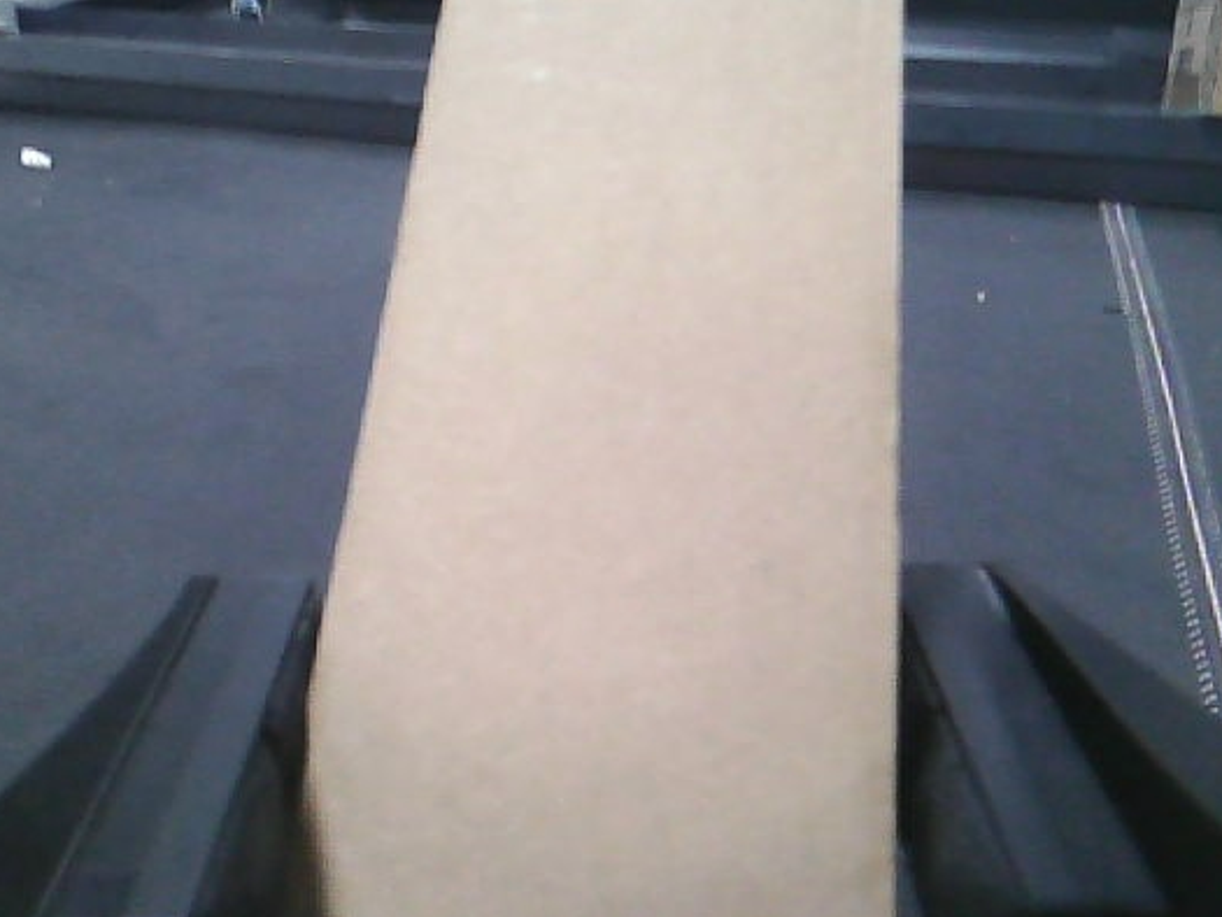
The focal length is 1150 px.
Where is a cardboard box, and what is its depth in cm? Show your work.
Location: (641, 347)
Opposite edges: (373, 368), (897, 371)
Size in pixels = sqrt((897 - 373)^2 + (371 - 368)^2) = 524 px
Actual size: about 4.2 cm
Distance = focal length * actual size / size in pixels = 1150 * 4.2 / 524 = 9.2 cm
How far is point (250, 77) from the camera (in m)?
1.21
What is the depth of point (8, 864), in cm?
7.0
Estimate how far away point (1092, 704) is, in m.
0.08
